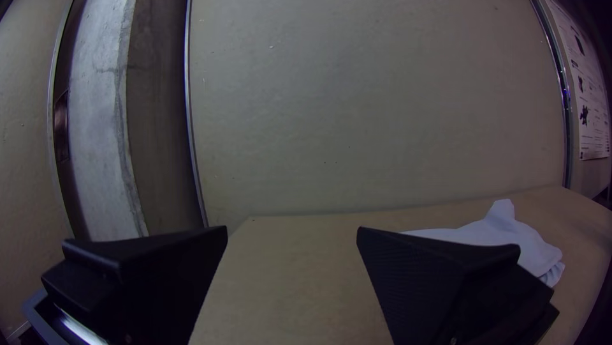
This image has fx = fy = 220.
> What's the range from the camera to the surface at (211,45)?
Roughly 55.0 cm.
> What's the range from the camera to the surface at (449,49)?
Roughly 43.2 cm.
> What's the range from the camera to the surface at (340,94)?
Roughly 52.3 cm.
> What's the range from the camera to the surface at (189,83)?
Roughly 58.4 cm.
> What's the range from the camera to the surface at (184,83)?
Roughly 58.4 cm.
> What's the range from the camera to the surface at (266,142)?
Roughly 58.1 cm.
